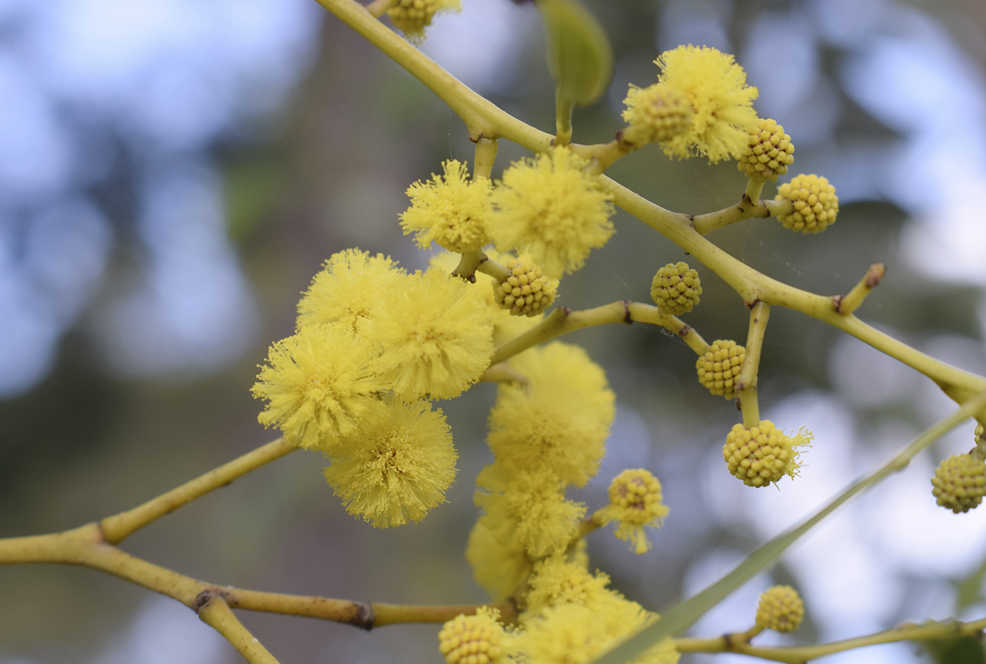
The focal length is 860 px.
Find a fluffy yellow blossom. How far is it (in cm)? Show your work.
Position in the image: (553, 414)
Endpoints: (542, 467), (568, 343)
Span in the image = sqrt((568 - 542)**2 + (467 - 343)**2) = 127 px
Physical span ~ 1.2 cm
Distance from the camera = focal length * physical span / span in the image = 860 * 1.2 / 127 = 8.1 cm
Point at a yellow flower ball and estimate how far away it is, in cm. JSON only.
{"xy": [763, 453], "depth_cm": 5.8}
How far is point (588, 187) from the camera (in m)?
0.056
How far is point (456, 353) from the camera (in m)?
0.063
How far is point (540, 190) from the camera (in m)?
0.056
